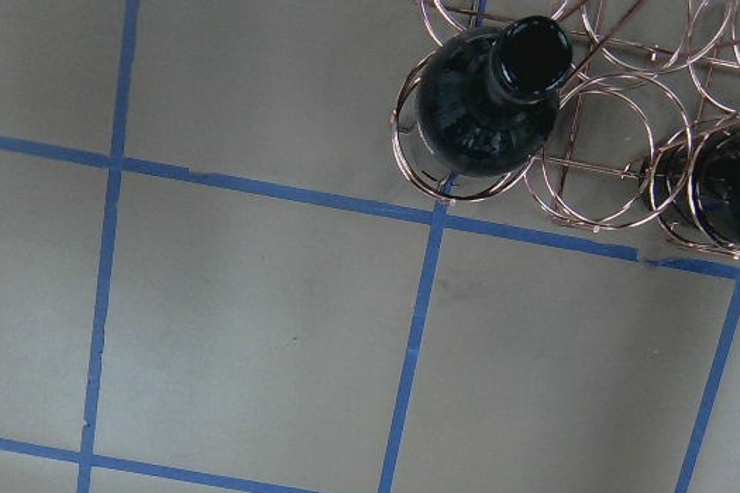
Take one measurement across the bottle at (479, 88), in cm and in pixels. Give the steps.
True size ≈ 6.8 cm
Edges: (424, 72), (556, 111)
Apparent size = √((556 - 424)² + (111 - 72)²) = 138 px
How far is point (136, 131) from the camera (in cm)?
47.7
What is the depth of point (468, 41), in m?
0.31
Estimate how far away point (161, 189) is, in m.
0.48
